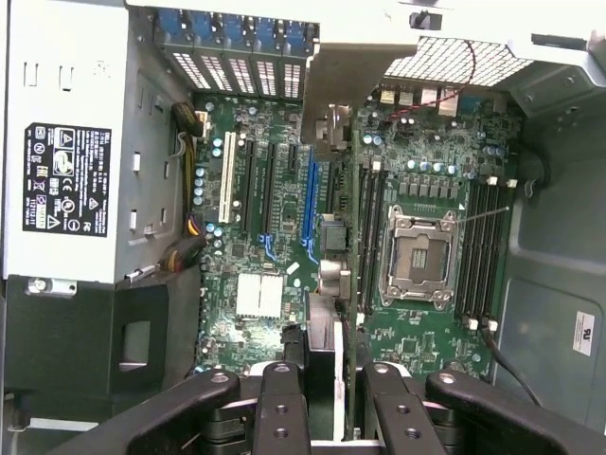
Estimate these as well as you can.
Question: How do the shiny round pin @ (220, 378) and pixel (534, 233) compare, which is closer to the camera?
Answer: the shiny round pin @ (220, 378)

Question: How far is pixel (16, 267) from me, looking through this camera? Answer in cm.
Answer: 22.2 cm

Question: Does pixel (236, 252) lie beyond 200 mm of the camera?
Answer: yes

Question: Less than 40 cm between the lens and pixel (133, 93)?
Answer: yes

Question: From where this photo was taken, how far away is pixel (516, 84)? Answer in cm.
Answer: 31.1 cm

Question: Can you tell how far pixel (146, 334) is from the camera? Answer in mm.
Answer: 248 mm

